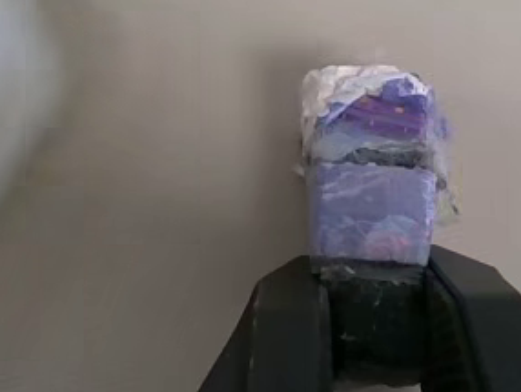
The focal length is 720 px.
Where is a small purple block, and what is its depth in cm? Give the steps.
Position in the image: (372, 214)
Endpoints: (311, 209), (434, 218)
Size in pixels = √((434 - 311)² + (218 - 209)²) = 123 px
True size ≈ 1.5 cm
Depth = focal length × true size / size in pixels = 720 × 1.5 / 123 = 8.8 cm
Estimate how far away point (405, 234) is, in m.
0.088
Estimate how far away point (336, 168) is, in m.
0.090
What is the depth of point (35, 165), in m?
0.100
